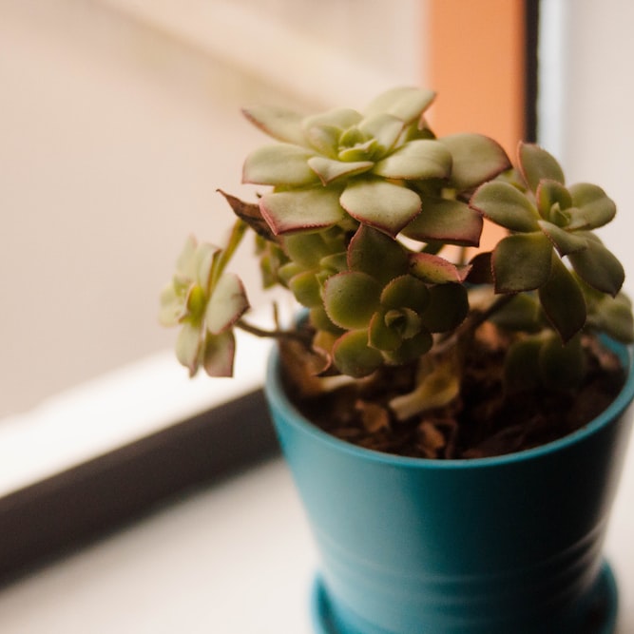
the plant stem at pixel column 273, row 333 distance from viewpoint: 288 millimeters.
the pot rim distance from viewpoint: 262 millimeters.
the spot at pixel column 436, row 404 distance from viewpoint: 294 millimeters.
